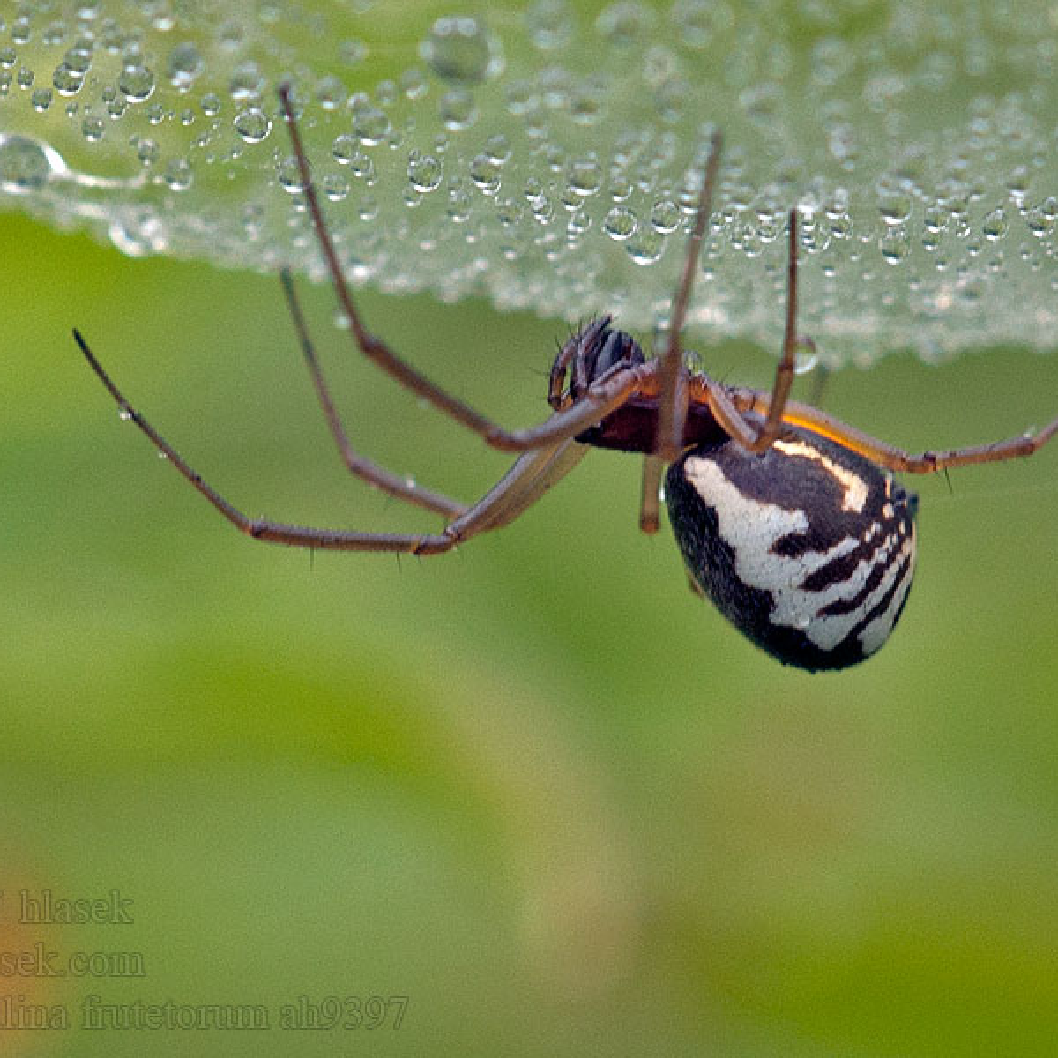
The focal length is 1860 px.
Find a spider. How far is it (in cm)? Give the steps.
Pixel: (718, 454)
Endpoints: (74, 330), (1027, 454)
Size in the image = √((1027 - 74)² + (454 - 330)²) = 961 px
Actual size ≈ 1.1 cm
Depth = focal length · actual size / size in the image = 1860 · 1.1 / 961 = 2.1 cm
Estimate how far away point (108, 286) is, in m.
0.026
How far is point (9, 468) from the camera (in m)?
0.026
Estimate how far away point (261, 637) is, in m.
0.026
